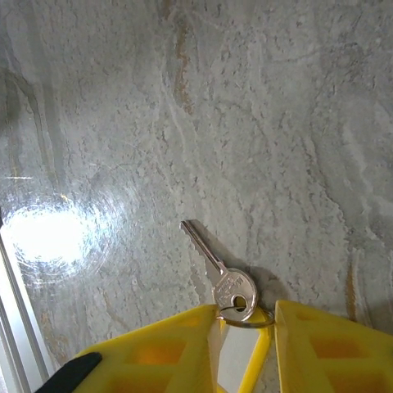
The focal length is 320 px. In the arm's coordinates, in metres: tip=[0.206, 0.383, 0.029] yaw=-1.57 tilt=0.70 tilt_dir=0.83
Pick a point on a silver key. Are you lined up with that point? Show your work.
Silver key: at (225, 278)
Going straight down, the gripper lands at: (266, 306)
Error right in the image: about -0.016 m
Error up in the image: about 0.007 m
Image right, in the arm's axes = (cos(yaw), sin(yaw)) = (cos(-1.57), sin(-1.57)) = (0.001, -1.000)
Image up, in the arm's axes = (-sin(yaw), cos(yaw)) = (1.000, 0.001)
Move = error right * image right + error up * image up = -0.016 * (0.001, -1.000) + 0.007 * (1.000, 0.001) = (0.007, 0.016) m
New position = tip + move = (0.206, 0.383) + (0.007, 0.016) = (0.213, 0.399) m
Length of the move = sqrt(0.007^2 + 0.016^2) = 0.017 m
Lined up (within 0.02 m)? 0.017 < 0.02, so yes
